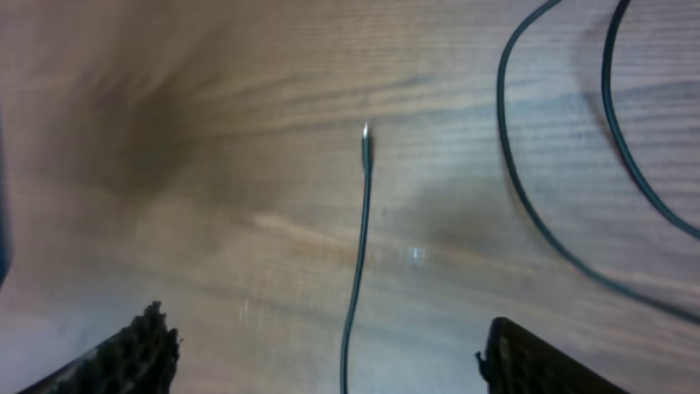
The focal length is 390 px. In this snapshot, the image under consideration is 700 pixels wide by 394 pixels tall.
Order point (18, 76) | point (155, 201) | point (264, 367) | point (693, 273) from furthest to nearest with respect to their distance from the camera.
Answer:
point (18, 76)
point (155, 201)
point (264, 367)
point (693, 273)

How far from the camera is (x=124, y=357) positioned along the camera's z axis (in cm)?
7.0

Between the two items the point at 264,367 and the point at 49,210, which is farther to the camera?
the point at 49,210

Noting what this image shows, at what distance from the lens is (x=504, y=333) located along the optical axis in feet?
0.285

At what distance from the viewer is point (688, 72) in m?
0.232

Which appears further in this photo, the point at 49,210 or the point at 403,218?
the point at 49,210

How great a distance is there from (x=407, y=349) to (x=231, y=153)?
0.722ft

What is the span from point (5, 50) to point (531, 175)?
585mm

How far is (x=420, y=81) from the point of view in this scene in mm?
283

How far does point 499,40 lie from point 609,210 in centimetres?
13.2

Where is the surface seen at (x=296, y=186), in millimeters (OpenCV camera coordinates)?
(-45, -9, 319)

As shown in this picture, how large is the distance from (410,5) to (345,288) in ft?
0.725

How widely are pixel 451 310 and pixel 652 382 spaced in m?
0.124

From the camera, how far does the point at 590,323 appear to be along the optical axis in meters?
0.253

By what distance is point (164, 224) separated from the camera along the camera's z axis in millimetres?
367

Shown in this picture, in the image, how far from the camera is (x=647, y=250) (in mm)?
242

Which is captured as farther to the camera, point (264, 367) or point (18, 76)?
point (18, 76)

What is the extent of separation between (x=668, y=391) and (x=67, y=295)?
0.544 meters

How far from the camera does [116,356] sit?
69 millimetres

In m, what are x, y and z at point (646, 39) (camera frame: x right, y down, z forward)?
(0.180, -0.096, 0.238)

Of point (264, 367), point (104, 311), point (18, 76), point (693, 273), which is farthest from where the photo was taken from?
point (18, 76)

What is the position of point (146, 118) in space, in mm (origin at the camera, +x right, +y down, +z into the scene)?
(-202, -77, 370)

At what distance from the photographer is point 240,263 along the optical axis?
0.340 metres
